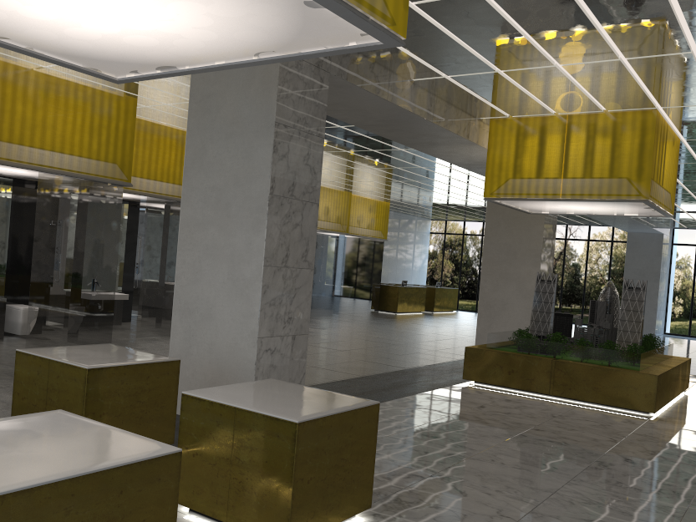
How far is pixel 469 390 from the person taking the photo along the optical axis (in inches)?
641

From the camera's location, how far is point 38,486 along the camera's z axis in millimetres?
3615

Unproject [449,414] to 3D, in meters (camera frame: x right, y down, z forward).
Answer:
(1.68, 2.68, 13.24)

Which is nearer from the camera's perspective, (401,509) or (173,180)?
(401,509)

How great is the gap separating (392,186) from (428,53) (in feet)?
64.7

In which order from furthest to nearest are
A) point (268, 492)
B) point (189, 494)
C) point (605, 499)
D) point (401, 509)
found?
point (605, 499)
point (401, 509)
point (189, 494)
point (268, 492)

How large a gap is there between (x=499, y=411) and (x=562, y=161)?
5.41 m

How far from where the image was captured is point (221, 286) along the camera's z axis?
33.5 feet

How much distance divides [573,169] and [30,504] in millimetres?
14178

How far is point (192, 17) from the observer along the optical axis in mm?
4971

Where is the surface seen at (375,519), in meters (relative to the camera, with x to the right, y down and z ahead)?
(0.24, 2.54, 7.30)

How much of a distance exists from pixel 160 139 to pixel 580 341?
36.6 ft

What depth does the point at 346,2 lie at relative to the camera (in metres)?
4.74

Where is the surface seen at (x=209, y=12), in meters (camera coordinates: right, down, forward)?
(-0.94, -1.72, 4.86)

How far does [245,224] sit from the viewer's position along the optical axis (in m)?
10.1

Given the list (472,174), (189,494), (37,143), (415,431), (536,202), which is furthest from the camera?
(472,174)

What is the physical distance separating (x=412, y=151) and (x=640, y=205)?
23.5 ft

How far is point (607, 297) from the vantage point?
19909 mm

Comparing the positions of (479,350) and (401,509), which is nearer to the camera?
(401,509)

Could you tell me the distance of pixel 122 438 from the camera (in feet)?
15.5

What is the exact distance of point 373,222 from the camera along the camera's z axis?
38118 millimetres

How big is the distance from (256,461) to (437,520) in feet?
7.58

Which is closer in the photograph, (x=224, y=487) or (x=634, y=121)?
(x=224, y=487)
